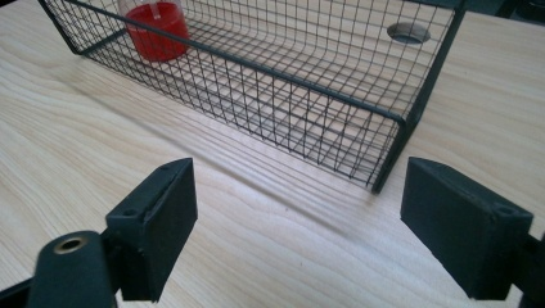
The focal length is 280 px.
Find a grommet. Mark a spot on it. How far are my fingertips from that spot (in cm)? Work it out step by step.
Where the fingertips would meet: pixel (294, 170), depth ≈ 11.2 cm
Grommet: pixel (410, 31), depth ≈ 33.6 cm
Forward = object depth - fingertip depth = 33.6 - 11.2 = 22.4 cm
Right of the fingertips ≈ 15.9 cm
Down from the fingertips ≈ -15.5 cm
Total distance = √(forward² + right² + down²) = √(22.4² + 15.9² + (-15.5)²) = 31.5 cm
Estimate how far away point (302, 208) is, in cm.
20.5
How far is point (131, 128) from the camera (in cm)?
26.1
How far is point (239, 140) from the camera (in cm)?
24.6
